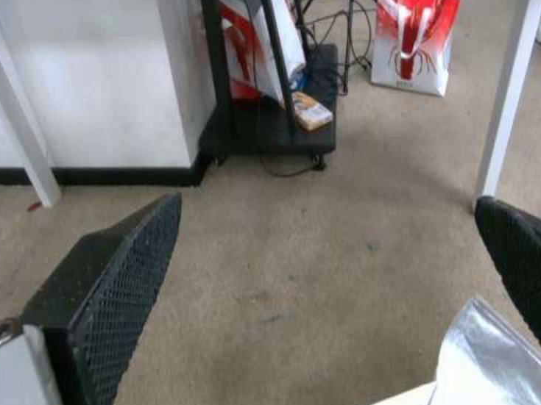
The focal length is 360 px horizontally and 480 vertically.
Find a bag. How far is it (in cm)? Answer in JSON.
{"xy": [416, 9], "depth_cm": 127.8}
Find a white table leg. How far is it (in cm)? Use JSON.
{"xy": [494, 136], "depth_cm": 81.3}
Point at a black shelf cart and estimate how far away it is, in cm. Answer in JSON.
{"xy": [262, 128], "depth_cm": 112.6}
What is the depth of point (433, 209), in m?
0.952
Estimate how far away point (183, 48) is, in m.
0.993
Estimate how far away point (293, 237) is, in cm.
90.8
